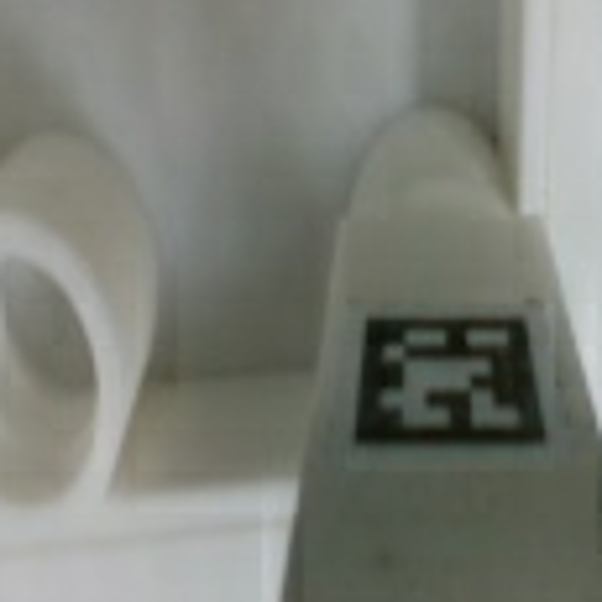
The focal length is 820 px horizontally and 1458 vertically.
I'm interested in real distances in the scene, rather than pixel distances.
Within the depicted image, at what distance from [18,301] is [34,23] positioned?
3.1cm

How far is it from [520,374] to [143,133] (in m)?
0.10

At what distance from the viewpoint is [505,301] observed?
0.310ft

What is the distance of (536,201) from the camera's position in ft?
0.42

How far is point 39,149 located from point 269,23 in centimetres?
4.5

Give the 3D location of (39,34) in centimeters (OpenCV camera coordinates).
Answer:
(-4.8, -2.8, 16.0)

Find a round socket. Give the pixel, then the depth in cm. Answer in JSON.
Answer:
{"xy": [23, 337], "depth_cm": 17.0}

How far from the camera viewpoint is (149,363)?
0.566 ft

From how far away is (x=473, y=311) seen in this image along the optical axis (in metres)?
0.09

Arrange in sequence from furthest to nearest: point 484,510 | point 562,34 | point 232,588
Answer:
1. point 232,588
2. point 562,34
3. point 484,510

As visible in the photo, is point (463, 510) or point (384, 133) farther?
point (384, 133)

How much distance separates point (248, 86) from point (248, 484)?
0.139 ft

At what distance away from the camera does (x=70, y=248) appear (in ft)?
0.48

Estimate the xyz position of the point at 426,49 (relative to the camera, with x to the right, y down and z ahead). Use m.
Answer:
(0.024, -0.027, 0.154)

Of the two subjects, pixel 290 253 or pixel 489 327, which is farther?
pixel 290 253

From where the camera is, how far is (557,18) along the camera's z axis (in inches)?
4.80

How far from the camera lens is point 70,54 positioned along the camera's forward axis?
0.16 metres

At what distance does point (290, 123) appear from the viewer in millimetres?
160

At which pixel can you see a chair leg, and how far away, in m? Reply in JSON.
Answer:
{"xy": [447, 400], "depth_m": 0.083}
